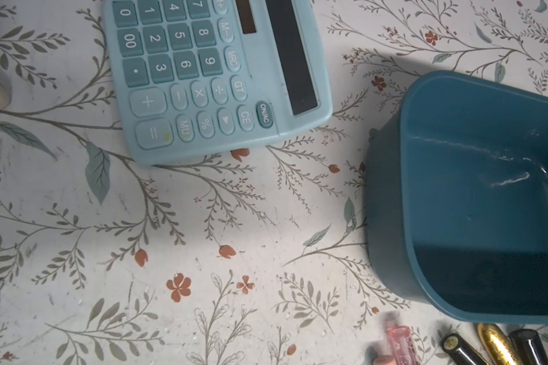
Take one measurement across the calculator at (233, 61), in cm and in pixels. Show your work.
Actual size ≈ 14.6 cm
Edges: (115, 84), (321, 45)
Size in the image = √((321 - 115)² + (84 - 45)²) = 210 px
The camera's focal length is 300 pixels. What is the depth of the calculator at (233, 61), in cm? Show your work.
Distance = focal length · actual size / size in the image = 300 · 14.6 / 210 = 20.9 cm
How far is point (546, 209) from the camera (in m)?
0.301
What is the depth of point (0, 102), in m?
0.186
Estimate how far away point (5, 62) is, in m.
0.196
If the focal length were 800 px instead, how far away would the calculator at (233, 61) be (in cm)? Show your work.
Distance = focal length · actual size / size in the image = 800 · 14.6 / 210 = 55.6 cm
